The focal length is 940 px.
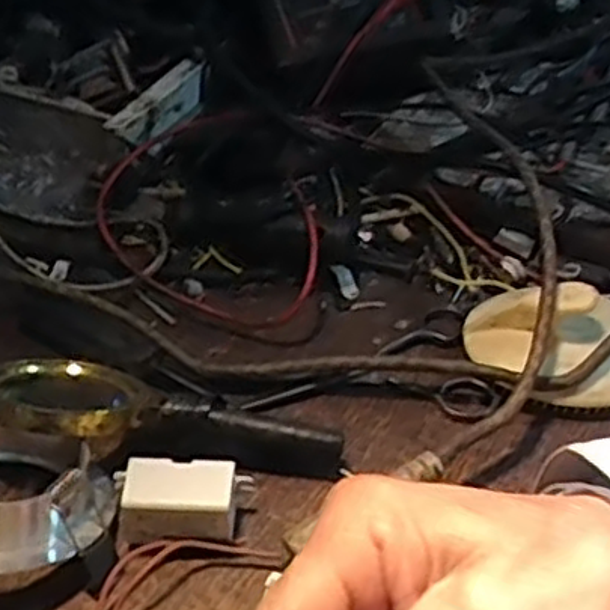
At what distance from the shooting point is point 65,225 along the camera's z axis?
0.517 meters

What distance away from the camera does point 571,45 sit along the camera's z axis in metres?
0.618

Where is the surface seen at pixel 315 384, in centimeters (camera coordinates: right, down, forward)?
(0.5, 3.6, 42.4)

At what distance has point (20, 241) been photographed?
1.645 ft

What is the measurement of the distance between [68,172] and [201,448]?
0.727ft

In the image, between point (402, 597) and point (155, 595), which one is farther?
point (155, 595)

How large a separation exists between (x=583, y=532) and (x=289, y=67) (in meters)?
0.377

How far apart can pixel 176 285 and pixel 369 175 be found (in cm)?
12.9

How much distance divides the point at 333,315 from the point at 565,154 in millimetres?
169

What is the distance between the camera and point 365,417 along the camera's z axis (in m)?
0.414

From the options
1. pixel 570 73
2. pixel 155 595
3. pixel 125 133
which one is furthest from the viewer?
pixel 570 73

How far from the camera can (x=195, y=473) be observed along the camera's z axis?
354 mm

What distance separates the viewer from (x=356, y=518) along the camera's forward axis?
245 mm

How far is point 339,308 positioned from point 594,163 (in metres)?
0.177

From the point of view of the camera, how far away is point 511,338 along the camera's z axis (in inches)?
17.16

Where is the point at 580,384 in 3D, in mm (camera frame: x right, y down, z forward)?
(123, 36, 411)

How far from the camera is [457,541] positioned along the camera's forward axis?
24.0 cm

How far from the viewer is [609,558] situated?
242mm

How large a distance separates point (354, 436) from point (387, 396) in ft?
0.093

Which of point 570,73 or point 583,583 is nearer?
point 583,583

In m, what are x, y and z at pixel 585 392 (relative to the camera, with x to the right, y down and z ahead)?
(0.125, 0.039, 0.411)

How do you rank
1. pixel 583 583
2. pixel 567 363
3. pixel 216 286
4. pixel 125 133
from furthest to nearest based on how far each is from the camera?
pixel 125 133, pixel 216 286, pixel 567 363, pixel 583 583

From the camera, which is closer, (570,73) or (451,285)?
(451,285)
